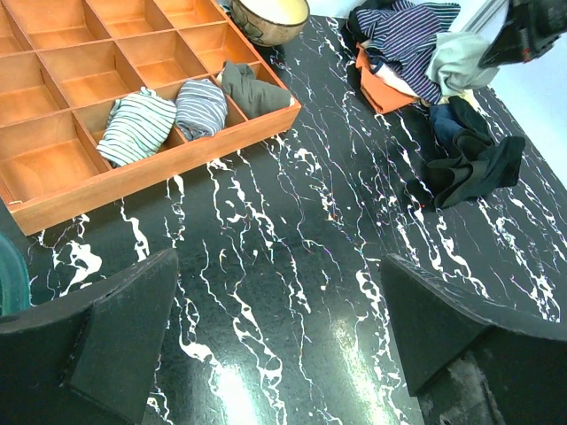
**Question for the scene: gripper goes 20 cm ahead in its facing direction — is the tray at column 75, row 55 still beyond it? Reply YES or NO.**
YES

**How far does the tray sit to either side of the jaws (cm)?**
left 24.1

**Teleop check — nudging the hand 20 cm forward, would it still be short of the cloth at column 199, row 102? Reply YES or NO.**
YES

**Is the target, the cloth at column 199, row 102, left or right of where the fingers are?**
left

**Depth estimate for the striped garment at column 140, row 119, please. In cm, please. Digits only.**
35.5

**how much do we shift the wrist sideways to center the fingers on the striped garment at column 140, row 119
In cm, please.**
left 14.9

